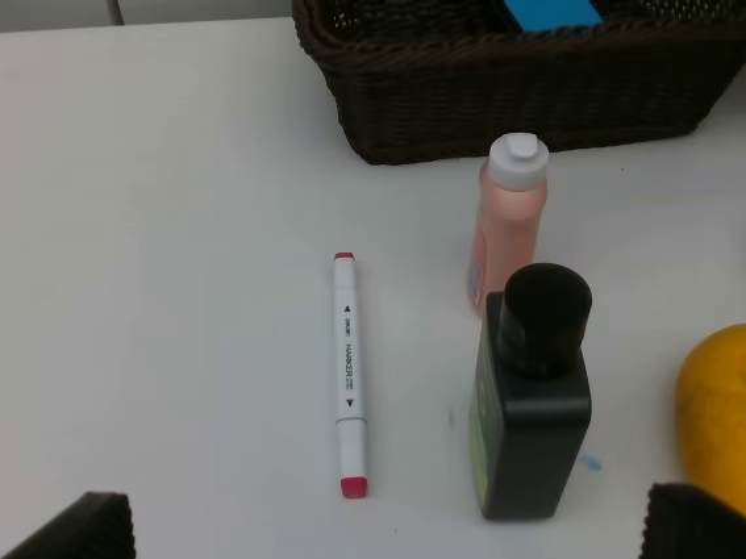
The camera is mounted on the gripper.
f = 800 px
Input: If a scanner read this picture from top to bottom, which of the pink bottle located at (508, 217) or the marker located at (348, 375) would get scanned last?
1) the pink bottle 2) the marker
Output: 2)
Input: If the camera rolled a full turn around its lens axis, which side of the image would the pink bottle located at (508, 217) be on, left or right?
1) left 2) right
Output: 2)
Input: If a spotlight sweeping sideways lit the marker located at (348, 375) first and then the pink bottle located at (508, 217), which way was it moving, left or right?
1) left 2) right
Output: 2)
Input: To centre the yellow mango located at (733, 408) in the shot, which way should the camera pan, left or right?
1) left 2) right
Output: 2)
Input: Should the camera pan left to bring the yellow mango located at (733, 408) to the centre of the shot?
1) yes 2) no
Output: 2)
